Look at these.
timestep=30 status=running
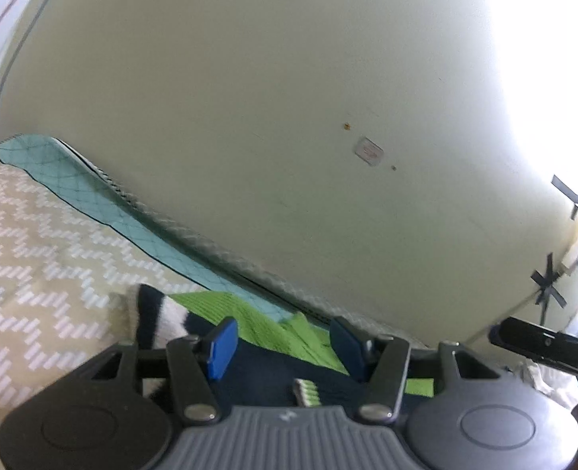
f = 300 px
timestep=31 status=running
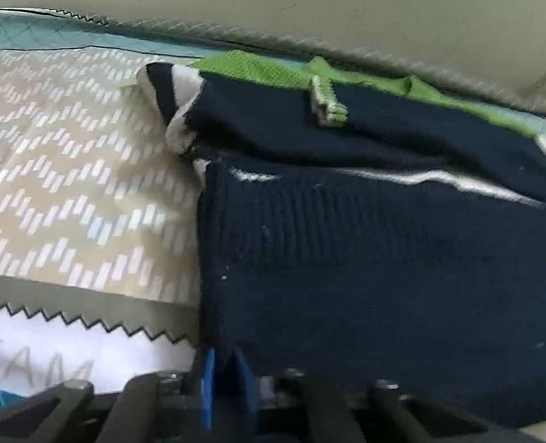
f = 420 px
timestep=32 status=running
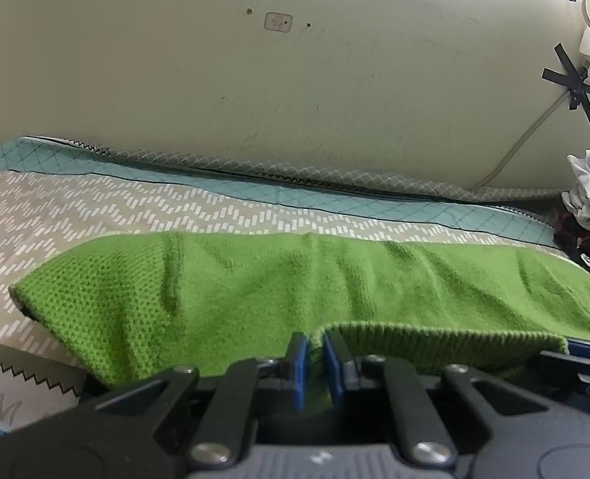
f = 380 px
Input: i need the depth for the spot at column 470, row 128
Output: 0.496 meters
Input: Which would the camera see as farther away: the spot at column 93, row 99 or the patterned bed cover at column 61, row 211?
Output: the spot at column 93, row 99
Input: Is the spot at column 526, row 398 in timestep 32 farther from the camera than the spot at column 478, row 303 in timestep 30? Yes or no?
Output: no
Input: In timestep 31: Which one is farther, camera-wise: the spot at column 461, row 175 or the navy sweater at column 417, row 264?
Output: the spot at column 461, row 175
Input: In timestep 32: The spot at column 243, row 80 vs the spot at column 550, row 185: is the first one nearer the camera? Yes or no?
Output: yes
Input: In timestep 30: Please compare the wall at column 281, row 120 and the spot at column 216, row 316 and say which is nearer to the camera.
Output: the spot at column 216, row 316
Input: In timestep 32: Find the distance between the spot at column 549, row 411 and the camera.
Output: 0.060 meters
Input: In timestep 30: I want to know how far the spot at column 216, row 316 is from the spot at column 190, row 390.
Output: 0.179 meters
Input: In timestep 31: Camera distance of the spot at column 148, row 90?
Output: 0.291 meters
